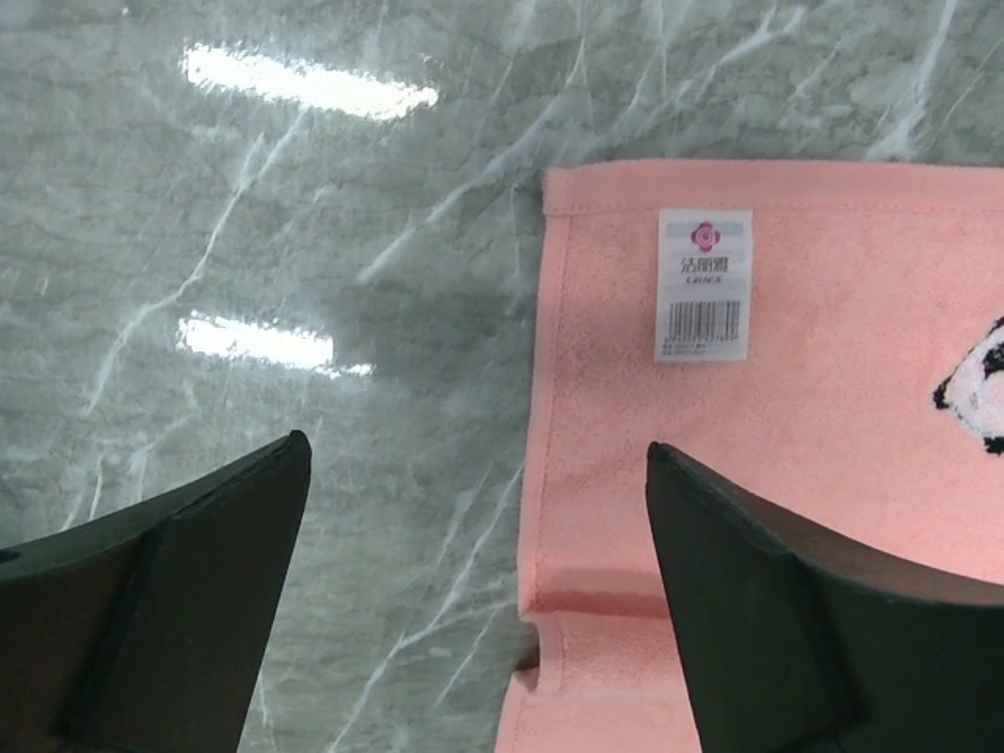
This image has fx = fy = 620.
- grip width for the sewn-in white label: 32 mm
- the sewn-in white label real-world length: 50 mm
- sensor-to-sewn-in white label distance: 198 mm
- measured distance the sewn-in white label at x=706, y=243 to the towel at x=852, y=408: 87 mm
